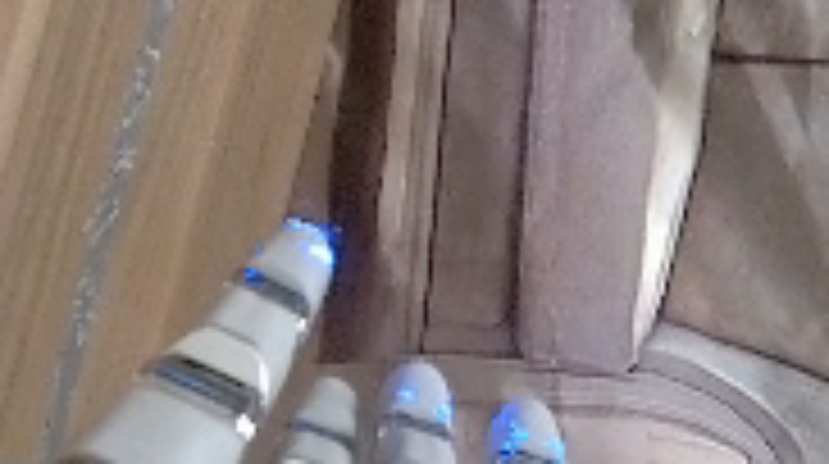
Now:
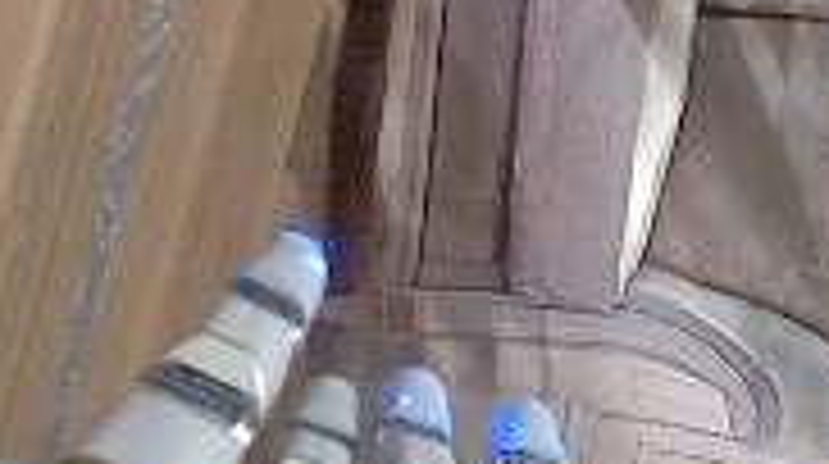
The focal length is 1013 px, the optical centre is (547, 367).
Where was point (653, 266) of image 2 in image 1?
[670, 324]
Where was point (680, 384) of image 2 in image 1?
[700, 449]
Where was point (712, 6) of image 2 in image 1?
[726, 52]
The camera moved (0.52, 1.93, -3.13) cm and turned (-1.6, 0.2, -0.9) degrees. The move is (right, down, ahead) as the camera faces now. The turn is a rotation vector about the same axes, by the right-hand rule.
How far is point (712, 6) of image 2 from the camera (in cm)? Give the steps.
Match in image 1: (726, 52)
Lens distortion: small, but non-square pixels can throw off triangulation
Estimated depth ~ 63.3 cm
